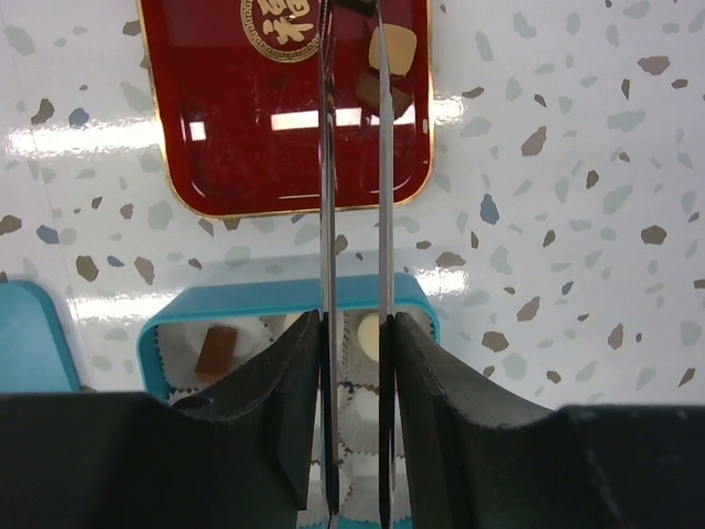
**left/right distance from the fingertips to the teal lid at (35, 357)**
0.236 metres to the left, approximately.

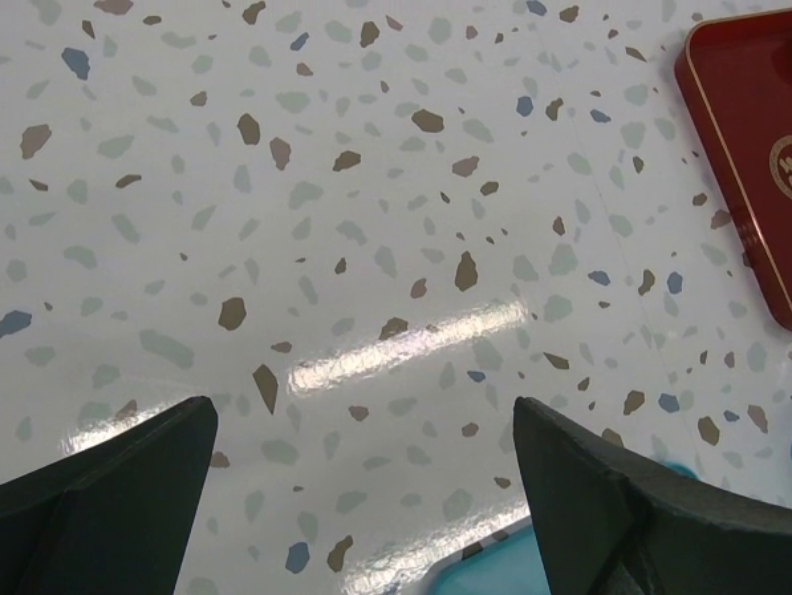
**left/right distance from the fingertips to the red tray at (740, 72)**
0.278 metres to the right, approximately.

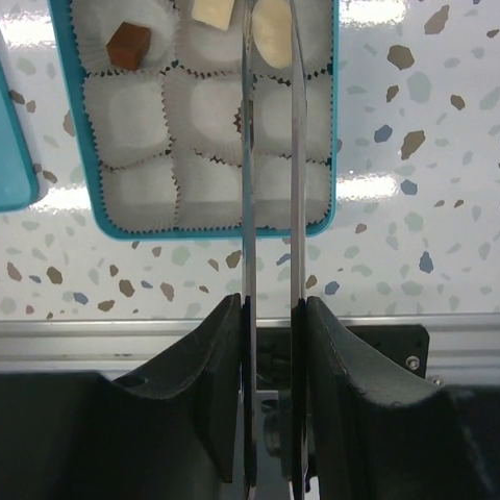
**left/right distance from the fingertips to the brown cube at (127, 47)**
0.104 metres to the left, approximately.

